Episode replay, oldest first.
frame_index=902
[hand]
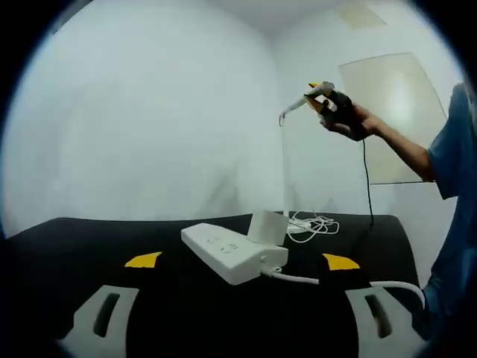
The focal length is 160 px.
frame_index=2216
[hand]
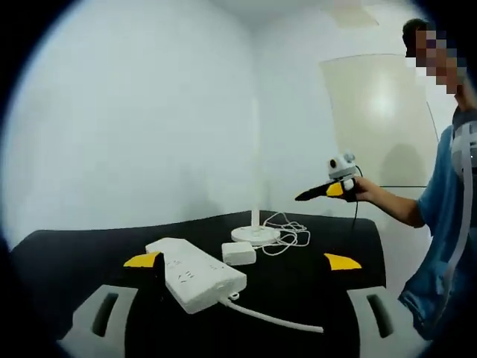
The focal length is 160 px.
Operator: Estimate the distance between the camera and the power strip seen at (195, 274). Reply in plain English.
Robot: It's about 7.2 inches away.
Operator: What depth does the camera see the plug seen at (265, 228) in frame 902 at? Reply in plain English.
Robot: Its depth is about 8.7 inches.
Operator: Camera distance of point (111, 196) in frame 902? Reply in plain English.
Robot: The camera is 16.3 inches from point (111, 196) in frame 902.
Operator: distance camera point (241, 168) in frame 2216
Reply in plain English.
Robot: Approximately 34.6 inches.
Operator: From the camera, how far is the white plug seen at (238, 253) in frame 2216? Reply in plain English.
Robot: I'd estimate 11.1 inches.
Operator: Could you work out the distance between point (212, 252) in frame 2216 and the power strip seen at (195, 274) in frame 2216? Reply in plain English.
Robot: Roughly 6.2 inches in a straight line.
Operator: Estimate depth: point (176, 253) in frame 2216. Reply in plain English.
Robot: About 9.5 inches from the camera.
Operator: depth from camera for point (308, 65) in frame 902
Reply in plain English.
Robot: About 32.3 inches.
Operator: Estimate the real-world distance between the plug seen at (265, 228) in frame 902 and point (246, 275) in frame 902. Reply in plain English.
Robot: Approximately 3.1 inches.
